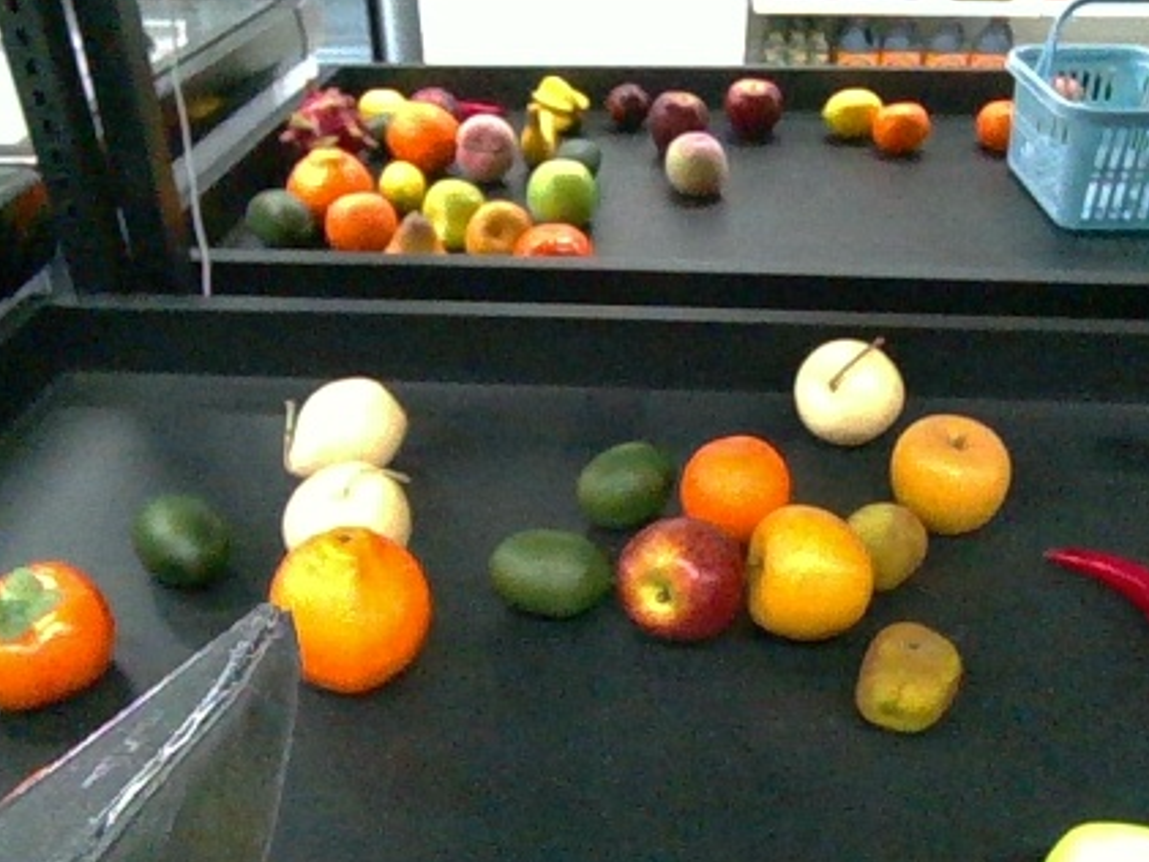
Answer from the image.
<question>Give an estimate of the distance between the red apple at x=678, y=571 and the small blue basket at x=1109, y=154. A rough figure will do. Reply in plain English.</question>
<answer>About 93 cm, straight-line.</answer>
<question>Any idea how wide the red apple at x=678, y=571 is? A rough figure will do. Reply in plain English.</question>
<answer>8 cm, roughly.</answer>
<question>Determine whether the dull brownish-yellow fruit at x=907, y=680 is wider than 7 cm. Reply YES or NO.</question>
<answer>NO.</answer>
